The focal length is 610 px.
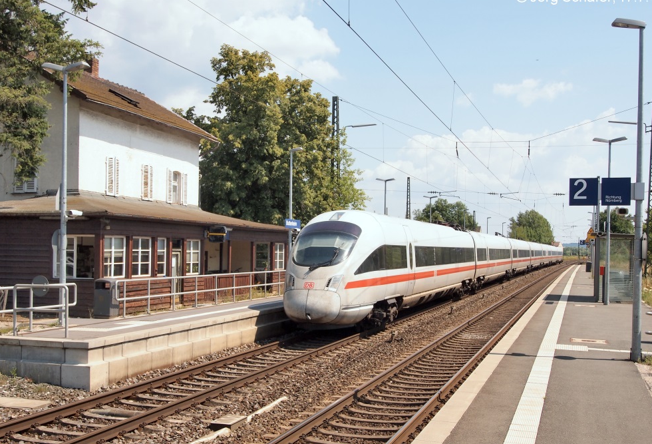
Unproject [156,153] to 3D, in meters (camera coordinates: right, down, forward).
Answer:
(-7.08, -2.87, 25.46)

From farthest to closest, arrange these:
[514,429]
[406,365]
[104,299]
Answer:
1. [104,299]
2. [406,365]
3. [514,429]

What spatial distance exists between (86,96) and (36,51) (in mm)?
2712

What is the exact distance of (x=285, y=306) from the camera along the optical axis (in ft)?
46.0

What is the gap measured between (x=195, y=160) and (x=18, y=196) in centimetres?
845

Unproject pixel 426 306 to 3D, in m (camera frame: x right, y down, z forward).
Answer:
(3.77, 3.16, 22.74)

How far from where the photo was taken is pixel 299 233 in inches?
598

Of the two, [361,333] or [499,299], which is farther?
[499,299]

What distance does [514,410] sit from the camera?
7.75m

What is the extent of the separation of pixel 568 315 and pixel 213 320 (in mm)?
11364

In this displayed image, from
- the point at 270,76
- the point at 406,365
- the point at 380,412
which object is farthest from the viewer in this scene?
the point at 270,76

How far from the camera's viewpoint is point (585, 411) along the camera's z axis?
25.6ft

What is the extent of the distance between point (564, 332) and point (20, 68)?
54.4 ft

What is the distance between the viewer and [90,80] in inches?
983

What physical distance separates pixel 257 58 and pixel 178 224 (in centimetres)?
1905

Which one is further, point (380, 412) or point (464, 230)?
point (464, 230)

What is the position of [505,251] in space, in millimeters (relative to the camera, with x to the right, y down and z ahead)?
(10730, 1744, 36255)

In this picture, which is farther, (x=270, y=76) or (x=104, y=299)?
(x=270, y=76)

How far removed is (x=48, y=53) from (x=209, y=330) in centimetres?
1057

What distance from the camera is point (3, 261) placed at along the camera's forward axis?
18412 mm

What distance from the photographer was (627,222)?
70138 millimetres

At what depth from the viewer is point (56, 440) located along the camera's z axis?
7.31 metres

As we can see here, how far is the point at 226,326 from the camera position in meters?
13.7
